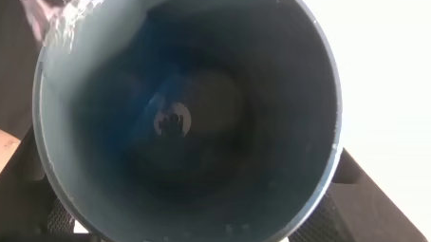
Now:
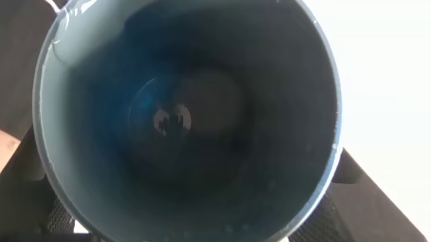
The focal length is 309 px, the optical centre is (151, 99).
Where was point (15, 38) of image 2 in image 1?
[8, 32]
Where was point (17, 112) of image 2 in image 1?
[19, 110]
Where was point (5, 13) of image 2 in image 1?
out of view
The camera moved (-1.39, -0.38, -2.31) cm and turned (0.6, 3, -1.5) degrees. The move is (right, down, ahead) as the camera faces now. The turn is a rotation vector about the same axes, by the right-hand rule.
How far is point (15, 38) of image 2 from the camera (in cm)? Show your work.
Match in image 1: (8, 32)
Lens distortion: small
Corrected for the turn = (8, 32) rotated by (-0.6, -3, 1.5) degrees = (-10, 30)
Disparity in x = -10 − 15 = -25 px
Pixels from centre = -10 − 151 = -161 px
Depth = (focal length × move right − pixels from centre × move ahead) / disparity = (309 × (-1.39) − (-161) × (-2.31)) / (-25) = (-429.51 − 371.91) / (-25) = -801.42 / (-25) = 32.1 cm
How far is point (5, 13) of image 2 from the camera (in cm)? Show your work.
Match in image 1: out of view, so can't triangulate
Estimated depth ≈ 27.9 cm
